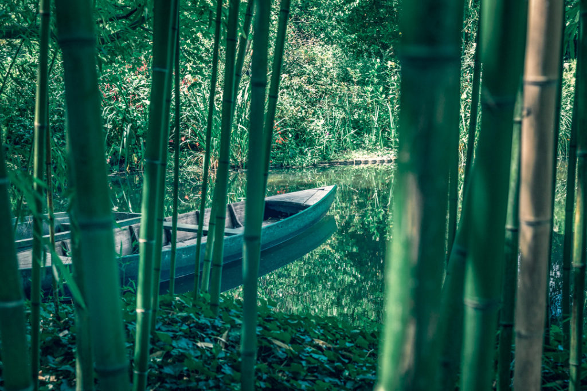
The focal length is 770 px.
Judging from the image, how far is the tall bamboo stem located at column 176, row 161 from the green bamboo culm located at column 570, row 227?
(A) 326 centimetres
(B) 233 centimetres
B
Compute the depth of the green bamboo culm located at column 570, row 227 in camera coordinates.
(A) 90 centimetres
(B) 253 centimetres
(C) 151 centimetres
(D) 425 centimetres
D
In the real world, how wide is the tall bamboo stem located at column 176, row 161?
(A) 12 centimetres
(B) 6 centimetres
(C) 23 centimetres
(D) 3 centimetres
D
